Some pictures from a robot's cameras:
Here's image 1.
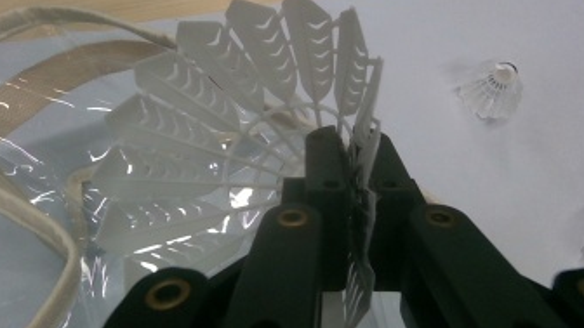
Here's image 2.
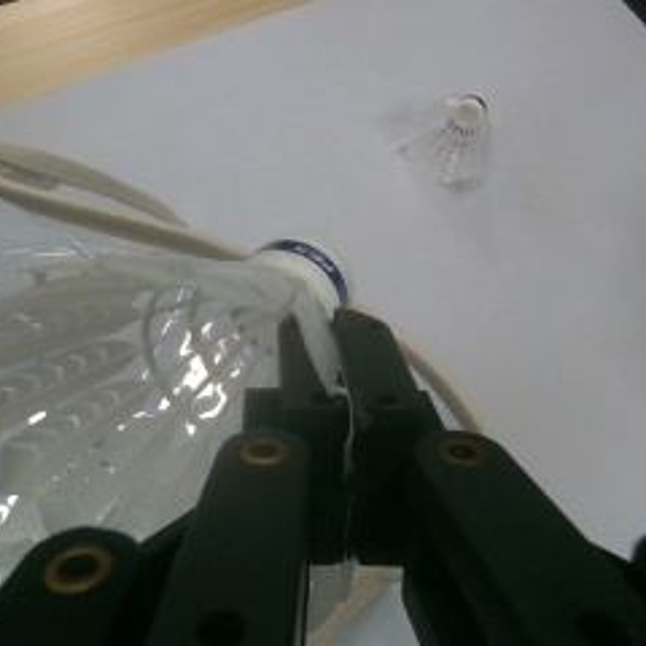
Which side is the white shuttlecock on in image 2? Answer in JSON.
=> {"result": "right"}
